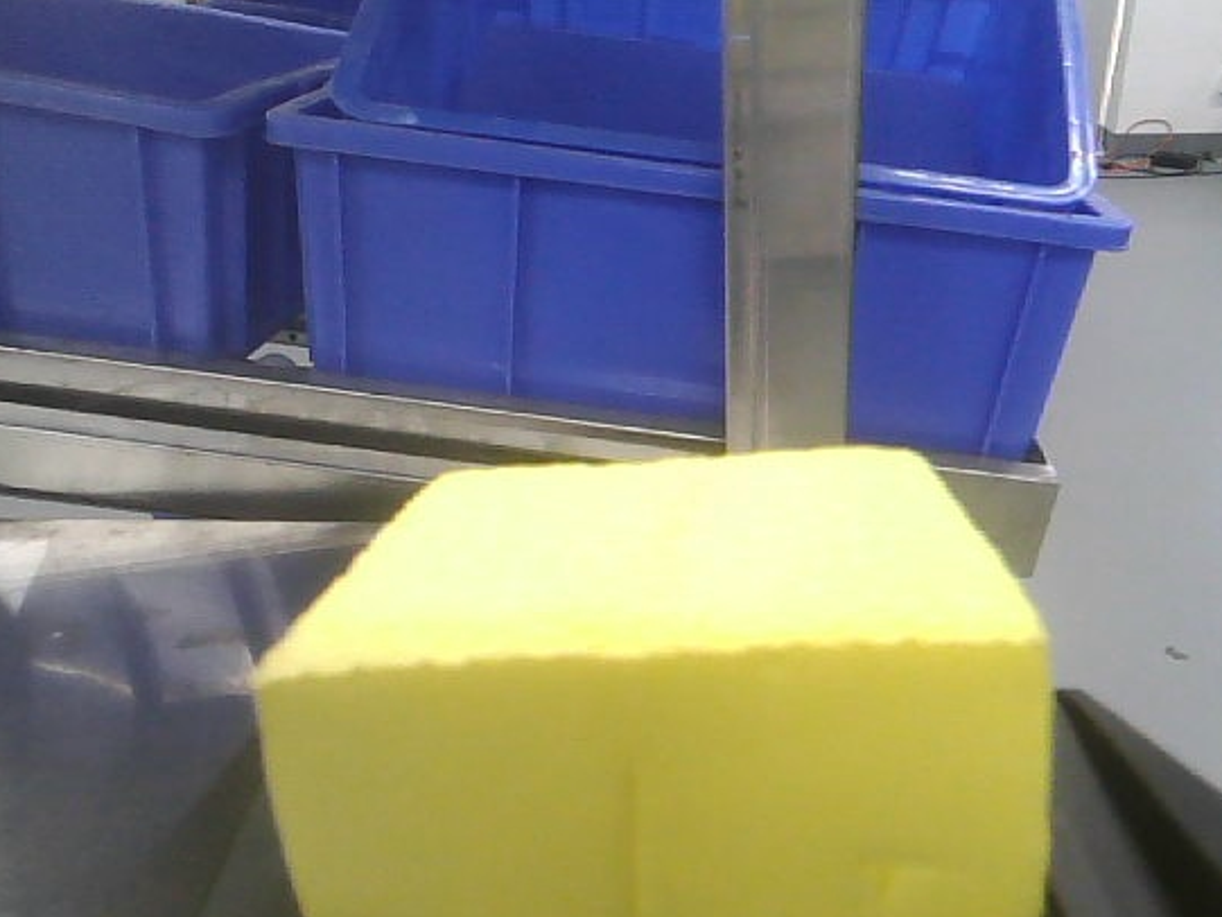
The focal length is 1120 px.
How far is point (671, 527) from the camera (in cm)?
9.4
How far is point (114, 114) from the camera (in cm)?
58.6
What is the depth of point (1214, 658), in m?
1.665
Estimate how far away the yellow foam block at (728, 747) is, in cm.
7.6
